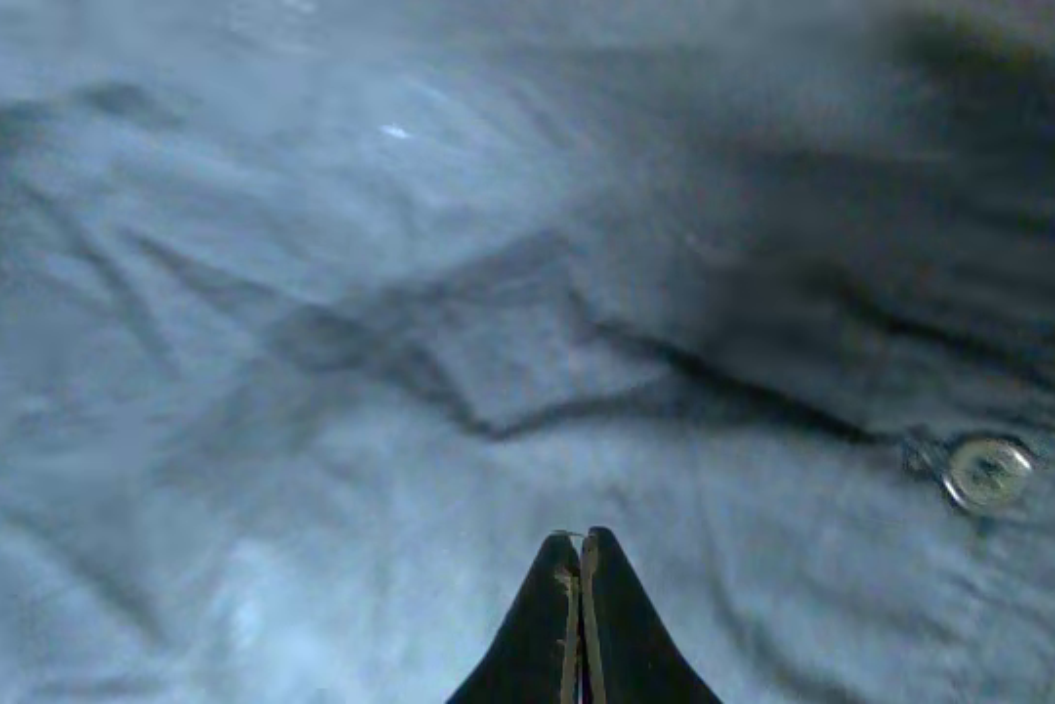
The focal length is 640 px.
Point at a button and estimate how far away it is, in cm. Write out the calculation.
Position in the image: (991, 462)
Opposite edges: (988, 439), (988, 513)
Apparent size = 513 - 439 = 74 px
Real size ≈ 1.5 cm
Distance = focal length × real size / apparent size = 640 × 1.5 / 74 = 13.0 cm
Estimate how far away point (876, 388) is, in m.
0.131
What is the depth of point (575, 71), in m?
0.144
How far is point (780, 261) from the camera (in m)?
0.135
